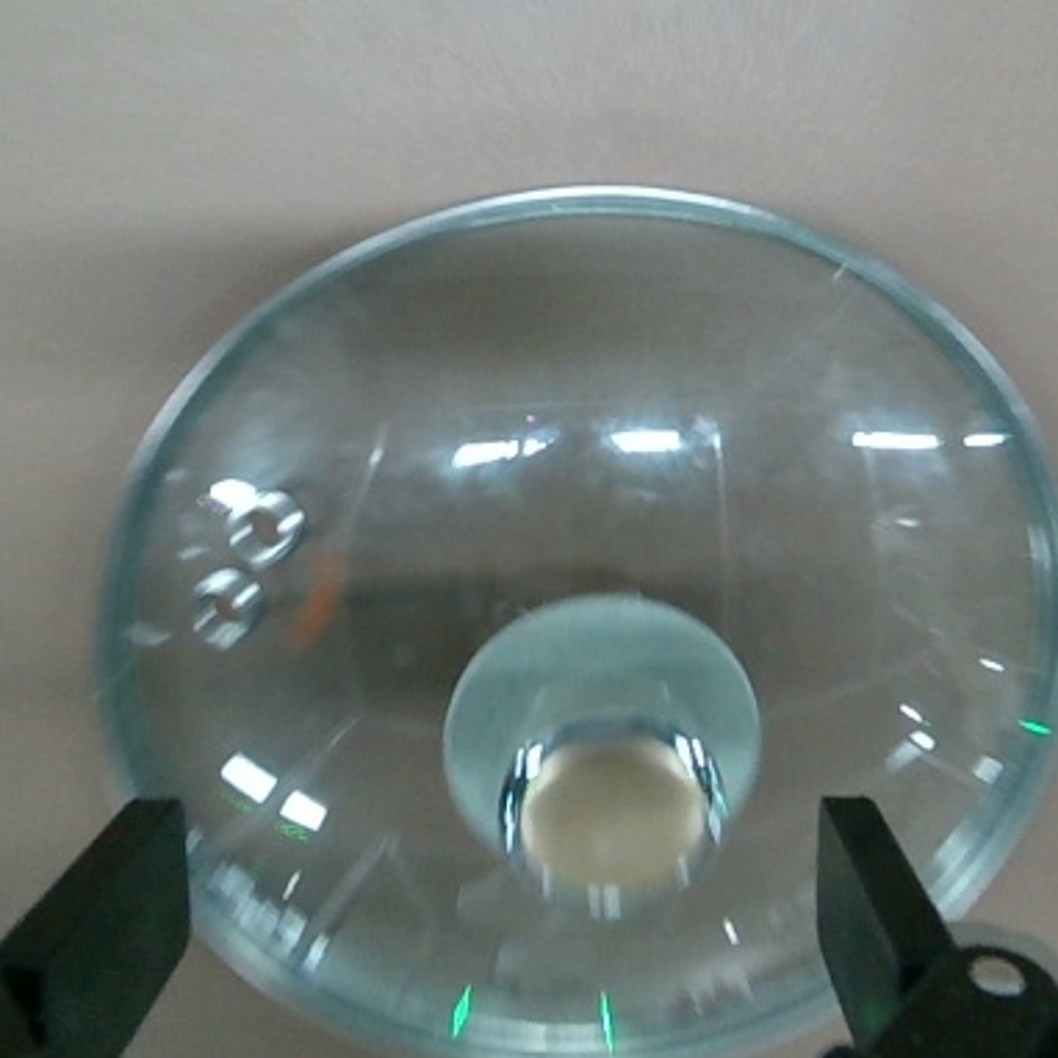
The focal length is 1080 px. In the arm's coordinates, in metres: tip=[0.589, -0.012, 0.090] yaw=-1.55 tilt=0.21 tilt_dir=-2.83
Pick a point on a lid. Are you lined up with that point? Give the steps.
Lid: pixel (591, 602)
Going straight down, the gripper lands at: (504, 553)
Gap right in the picture ≈ 0.020 m
Gap up in the picture ≈ -0.009 m
Picture right, in the arm's axes = (cos(yaw), sin(yaw)) = (cos(-1.55), sin(-1.55)) = (0.021, -1.000)
Picture up, in the arm's axes = (-sin(yaw), cos(yaw)) = (1.000, 0.021)
Move = gap right × picture right + gap up × picture up = 0.020 × (0.021, -1.000) + (-0.009) × (1.000, 0.021) = (-0.009, -0.020) m
Goal = tip + move = (0.589, -0.012) + (-0.009, -0.020) = (0.580, -0.032) m
Length of the move = √((-0.009)² + (-0.020)²) = 0.022 m
Lined up (within 0.02 m)? 0.022 ≥ 0.02, so no
